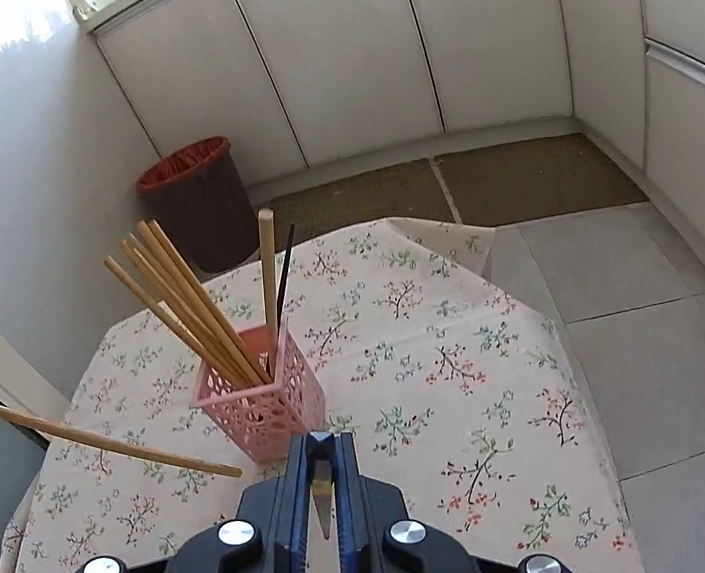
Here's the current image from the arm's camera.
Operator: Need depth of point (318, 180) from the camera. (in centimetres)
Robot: 127.7 centimetres.
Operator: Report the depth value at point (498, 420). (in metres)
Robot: Close to 0.331 metres.
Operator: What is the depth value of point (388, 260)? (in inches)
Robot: It's 20.2 inches away.
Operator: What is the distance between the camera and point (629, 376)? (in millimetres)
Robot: Point (629, 376) sits about 582 millimetres away.
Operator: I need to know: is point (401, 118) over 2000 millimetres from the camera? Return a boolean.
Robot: False
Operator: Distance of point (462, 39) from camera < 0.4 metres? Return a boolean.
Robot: False
